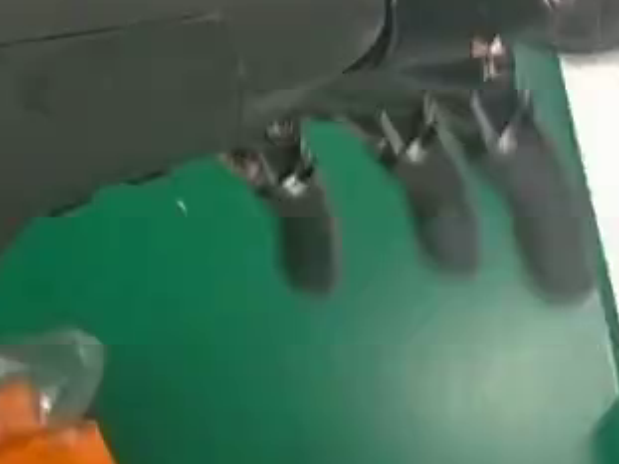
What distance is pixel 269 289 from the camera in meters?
0.409

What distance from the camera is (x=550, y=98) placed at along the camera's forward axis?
64.0 centimetres

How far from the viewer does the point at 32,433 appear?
0.831 feet

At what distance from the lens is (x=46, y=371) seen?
0.261 metres
